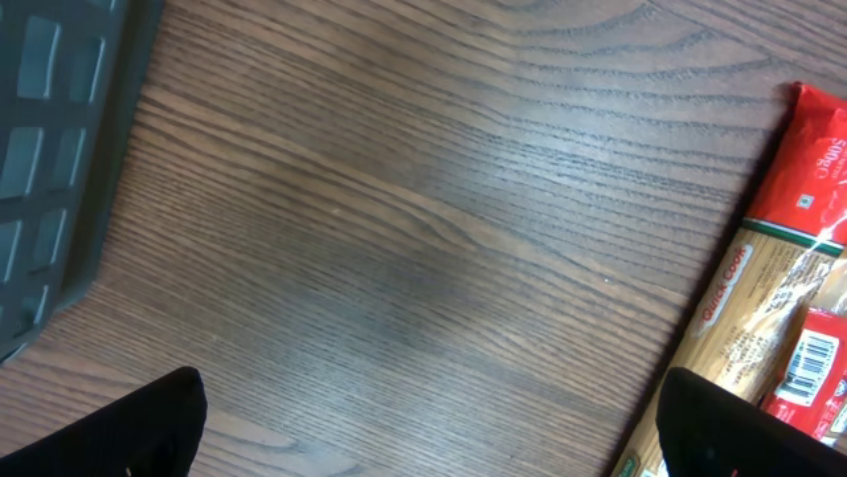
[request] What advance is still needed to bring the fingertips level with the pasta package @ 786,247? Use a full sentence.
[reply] Only counting the approach direction, the pasta package @ 786,247 is forward of the fingertip plane by 102 mm.
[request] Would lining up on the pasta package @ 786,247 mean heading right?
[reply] yes
